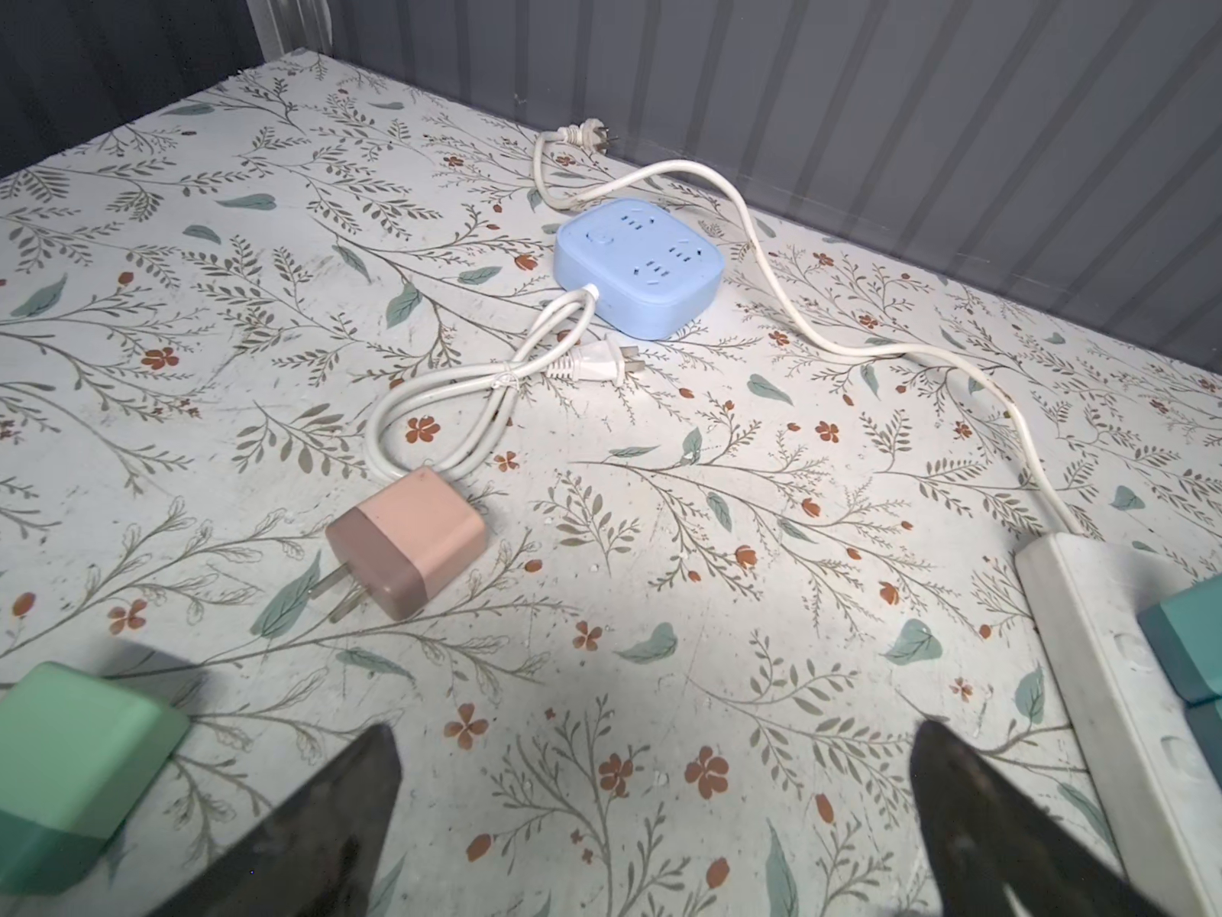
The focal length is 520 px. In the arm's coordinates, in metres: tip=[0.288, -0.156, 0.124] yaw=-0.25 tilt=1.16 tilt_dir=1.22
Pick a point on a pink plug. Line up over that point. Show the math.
Pink plug: at (410, 547)
Where the gripper would land: (576, 829)
Error right in the image ≈ -0.073 m
Error up in the image ≈ 0.081 m
Image right, in the arm's axes = (cos(yaw), sin(yaw)) = (cos(-0.25), sin(-0.25)) = (0.969, -0.247)
Image up, in the arm's axes = (-sin(yaw), cos(yaw)) = (0.247, 0.969)
Move = error right × image right + error up × image up = -0.073 × (0.969, -0.247) + 0.081 × (0.247, 0.969) = (-0.051, 0.097) m
Goal = tip + move = (0.288, -0.156) + (-0.051, 0.097) = (0.237, -0.059) m
Distance to move = √((-0.051)² + 0.097²) = 0.110 m
Lined up before moving (within 0.02 m)? 0.110 ≥ 0.02, so no
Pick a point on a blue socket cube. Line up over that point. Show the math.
Blue socket cube: at (638, 270)
Where the gripper would land: (576, 829)
Error right in the image ≈ 0.011 m
Error up in the image ≈ 0.274 m
Image right, in the arm's axes = (cos(yaw), sin(yaw)) = (cos(-0.25), sin(-0.25)) = (0.969, -0.247)
Image up, in the arm's axes = (-sin(yaw), cos(yaw)) = (0.247, 0.969)
Move = error right × image right + error up × image up = 0.011 × (0.969, -0.247) + 0.274 × (0.247, 0.969) = (0.078, 0.263) m
Goal = tip + move = (0.288, -0.156) + (0.078, 0.263) = (0.366, 0.107) m
Distance to move = √(0.078² + 0.263²) = 0.274 m
Lined up before moving (within 0.02 m)? 0.274 ≥ 0.02, so no
